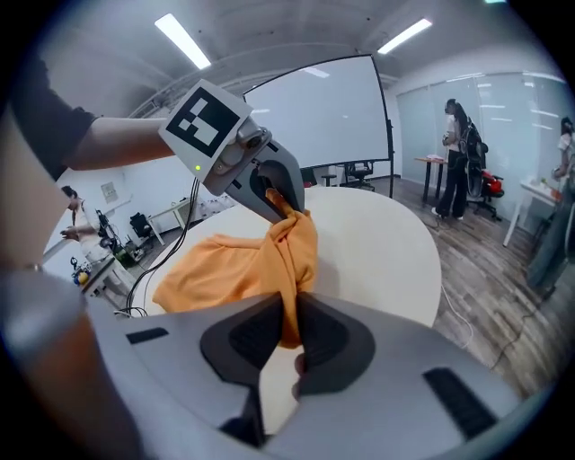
The bench at (376, 243) is at a depth of 0.3 meters.
Comparing how far point (252, 182) and point (230, 199) are from the camera, the farther is point (230, 199).
From where the picture was taken, point (167, 223) is about 3.3 meters away.
